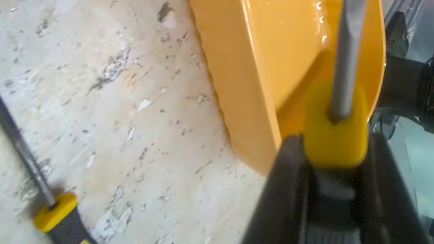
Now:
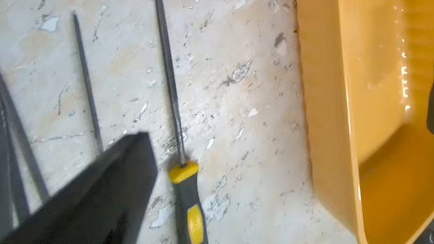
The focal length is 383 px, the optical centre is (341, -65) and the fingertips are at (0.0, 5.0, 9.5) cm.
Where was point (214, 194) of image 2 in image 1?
[110, 210]
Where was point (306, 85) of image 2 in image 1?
[207, 52]
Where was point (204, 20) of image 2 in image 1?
[41, 20]
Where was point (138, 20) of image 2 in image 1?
out of view
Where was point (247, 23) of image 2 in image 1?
[113, 4]
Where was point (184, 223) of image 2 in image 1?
out of view
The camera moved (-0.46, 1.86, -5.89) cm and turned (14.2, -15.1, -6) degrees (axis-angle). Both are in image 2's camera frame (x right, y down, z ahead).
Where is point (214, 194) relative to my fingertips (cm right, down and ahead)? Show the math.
Same point in image 1: (110, 210)
Lens distortion: small
With the camera's turn undone = (110, 210) rotated by (-14.2, 15.1, 6) degrees = (164, 306)
Shift in y = 306 - 194 = 112 px
Pixels from centre = 306 - (-65) = 371 px
Depth = (focal length * move down - pixels from centre * move ahead) / shift = (383 * 1.86 - 371 * (-5.89)) / 112 = (712.38 - (-2185.19)) / 112 = 2897.57 / 112 = 25.9 cm
Right of the camera ~ -8.5 cm
Down from the camera ~ 16.5 cm
Offset = (right, down, depth) - fingertips = (-8.5, 16.5, 25.9) - (0.0, 5.0, 9.5) = (-8.5, 11.5, 16.4) cm
Between the fingers? no
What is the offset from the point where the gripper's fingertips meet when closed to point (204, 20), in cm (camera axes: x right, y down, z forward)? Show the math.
Same point in image 1: (41, 20)
Lens distortion: small
With the camera's turn undone = (41, 20) rotated by (-14.2, 15.1, 6) degrees = (153, 80)
Shift in y = 80 - 20 = 60 px
Pixels from centre = 80 - (-65) = 145 px
Depth = (focal length * move down - pixels from centre * move ahead) / shift = (383 * 1.86 - 145 * (-5.89)) / 60 = (712.38 - (-854.05)) / 60 = 1566.43 / 60 = 26.1 cm
Right of the camera ~ -9.3 cm
Down from the camera ~ 5.5 cm
Offset = (right, down, depth) - fingertips = (-9.3, 5.5, 26.1) - (0.0, 5.0, 9.5) = (-9.3, 0.5, 16.6) cm
Between the fingers? no
